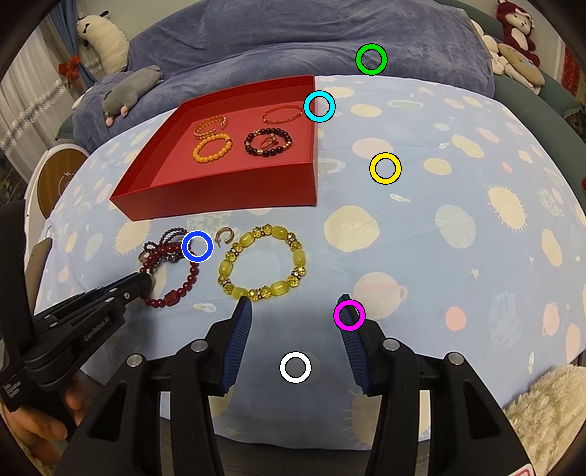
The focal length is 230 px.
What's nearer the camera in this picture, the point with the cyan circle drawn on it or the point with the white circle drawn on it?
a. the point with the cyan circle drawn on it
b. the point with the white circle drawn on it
b. the point with the white circle drawn on it
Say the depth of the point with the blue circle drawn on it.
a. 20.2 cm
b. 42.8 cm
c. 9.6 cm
a. 20.2 cm
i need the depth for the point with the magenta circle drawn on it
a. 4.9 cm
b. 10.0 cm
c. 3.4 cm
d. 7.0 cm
b. 10.0 cm
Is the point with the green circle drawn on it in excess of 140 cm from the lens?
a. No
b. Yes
a. No
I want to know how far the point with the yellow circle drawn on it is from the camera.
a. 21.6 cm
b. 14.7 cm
a. 21.6 cm
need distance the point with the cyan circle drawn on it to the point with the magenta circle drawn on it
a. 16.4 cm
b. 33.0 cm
b. 33.0 cm
